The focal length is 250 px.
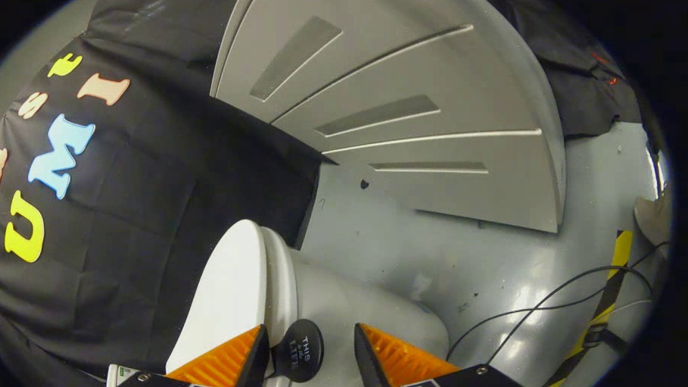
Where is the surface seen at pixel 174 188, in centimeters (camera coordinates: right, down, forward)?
(-69.3, -4.4, 85.7)

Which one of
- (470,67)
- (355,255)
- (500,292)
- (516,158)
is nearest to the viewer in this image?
(470,67)

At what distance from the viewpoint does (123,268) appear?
0.662 metres

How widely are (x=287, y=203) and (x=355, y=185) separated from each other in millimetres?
424

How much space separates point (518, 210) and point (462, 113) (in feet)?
0.732

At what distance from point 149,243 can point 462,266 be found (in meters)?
1.090

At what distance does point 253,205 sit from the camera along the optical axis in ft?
3.555

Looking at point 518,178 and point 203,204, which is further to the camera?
point 203,204

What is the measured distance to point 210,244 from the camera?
928 mm

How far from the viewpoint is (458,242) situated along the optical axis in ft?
1.796

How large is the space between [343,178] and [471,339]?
32.01 inches

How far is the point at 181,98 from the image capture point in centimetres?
90.0

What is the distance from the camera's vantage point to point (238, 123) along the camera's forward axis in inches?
42.48

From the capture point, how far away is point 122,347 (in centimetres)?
53.7

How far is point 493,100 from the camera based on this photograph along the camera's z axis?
0.149 m

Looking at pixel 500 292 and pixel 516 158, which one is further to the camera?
pixel 500 292

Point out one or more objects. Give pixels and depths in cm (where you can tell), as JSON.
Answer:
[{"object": "yellow-and-black tape strip", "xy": [605, 298]}, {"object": "white toilet", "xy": [362, 314]}, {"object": "grey floor", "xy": [459, 253], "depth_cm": 53.3}, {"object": "black cloth wall", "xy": [141, 191], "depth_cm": 76.2}]

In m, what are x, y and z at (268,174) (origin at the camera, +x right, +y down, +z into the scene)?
(-0.361, -0.111, 1.159)
